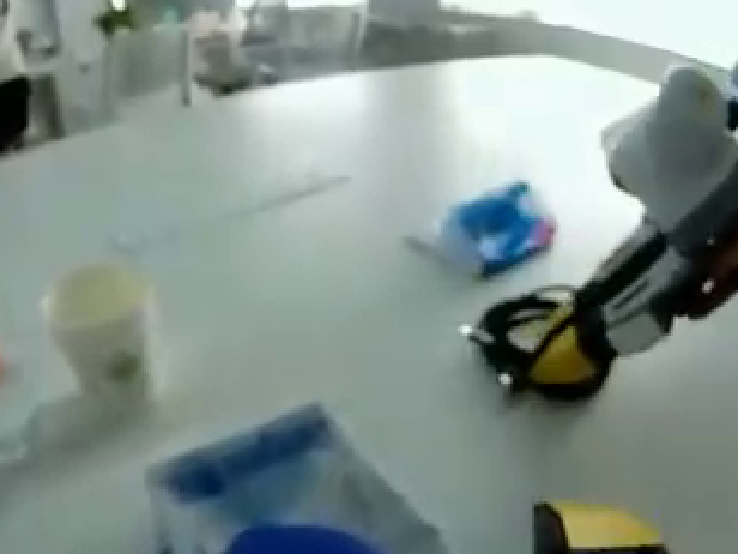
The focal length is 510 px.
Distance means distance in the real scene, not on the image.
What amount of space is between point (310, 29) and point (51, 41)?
3.422 meters

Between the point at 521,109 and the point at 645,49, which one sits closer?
the point at 521,109

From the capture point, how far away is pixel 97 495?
0.231 metres

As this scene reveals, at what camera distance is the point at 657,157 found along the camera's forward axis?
20.4 cm

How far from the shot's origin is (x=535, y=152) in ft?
2.459

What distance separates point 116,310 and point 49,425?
0.091 metres

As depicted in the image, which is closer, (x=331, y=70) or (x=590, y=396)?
(x=590, y=396)

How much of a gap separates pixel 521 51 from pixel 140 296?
2470 millimetres

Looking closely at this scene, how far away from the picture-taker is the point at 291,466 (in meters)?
0.241

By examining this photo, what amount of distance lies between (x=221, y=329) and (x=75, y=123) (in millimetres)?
2473

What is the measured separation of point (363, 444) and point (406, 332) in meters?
0.109

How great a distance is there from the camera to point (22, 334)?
34.4 cm

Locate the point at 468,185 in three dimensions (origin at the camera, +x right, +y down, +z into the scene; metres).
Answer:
(0.125, -0.111, 0.614)

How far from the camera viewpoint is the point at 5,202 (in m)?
0.590

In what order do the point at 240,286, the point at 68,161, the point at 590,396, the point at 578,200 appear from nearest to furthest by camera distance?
the point at 590,396, the point at 240,286, the point at 578,200, the point at 68,161

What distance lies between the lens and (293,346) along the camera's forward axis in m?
0.353

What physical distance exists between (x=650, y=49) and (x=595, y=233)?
6.190ft

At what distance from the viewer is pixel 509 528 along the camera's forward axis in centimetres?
23.4

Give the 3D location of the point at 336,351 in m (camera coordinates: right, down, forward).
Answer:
(-0.022, 0.051, 0.351)

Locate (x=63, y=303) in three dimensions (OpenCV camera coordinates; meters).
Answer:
(-0.182, 0.015, 0.266)

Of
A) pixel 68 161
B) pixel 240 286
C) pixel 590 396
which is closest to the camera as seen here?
pixel 590 396

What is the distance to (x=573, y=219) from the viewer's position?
549mm
